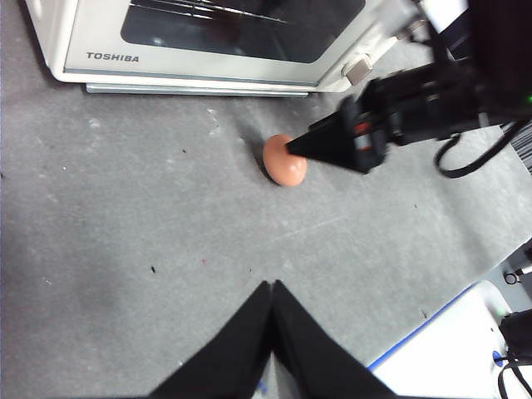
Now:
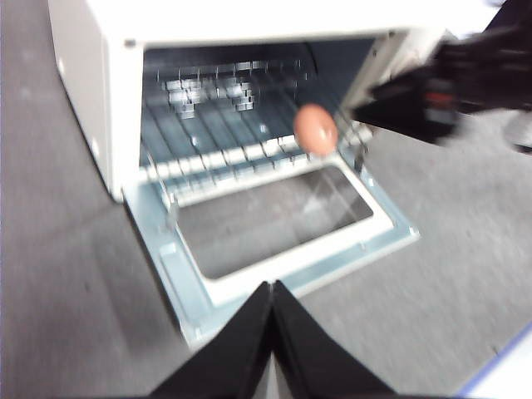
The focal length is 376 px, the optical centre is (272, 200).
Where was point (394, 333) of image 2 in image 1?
[340, 286]
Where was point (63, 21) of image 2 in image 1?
out of view
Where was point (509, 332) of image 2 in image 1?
[439, 300]
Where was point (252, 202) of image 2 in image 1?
[214, 126]
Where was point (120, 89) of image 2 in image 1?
out of view
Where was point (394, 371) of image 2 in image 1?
[335, 322]
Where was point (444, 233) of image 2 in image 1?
[395, 200]
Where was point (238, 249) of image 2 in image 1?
[193, 172]
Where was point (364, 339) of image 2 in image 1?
[311, 287]
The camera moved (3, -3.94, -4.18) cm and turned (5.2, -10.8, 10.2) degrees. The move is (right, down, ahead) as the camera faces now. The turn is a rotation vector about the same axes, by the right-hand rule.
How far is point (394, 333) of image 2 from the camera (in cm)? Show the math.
Match in image 1: (340, 286)
Lens distortion: small
Corrected for the turn = (340, 286) rotated by (-5.2, 10.8, -10.2) degrees = (438, 308)
Parallax in x = 438 - 394 = 44 px
Pixels from centre = 438 - 272 = 166 px
Depth = (focal length × move right - pixels from centre × move ahead) / parallax = (376 × 3 - 166 × (-4.18)) / 44 = (1128 - (-693.88)) / 44 = 1821.88 / 44 = 41.4 cm
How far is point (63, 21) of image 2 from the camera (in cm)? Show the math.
Match in image 1: out of view, so can't triangulate
Depth ≈ 34.2 cm
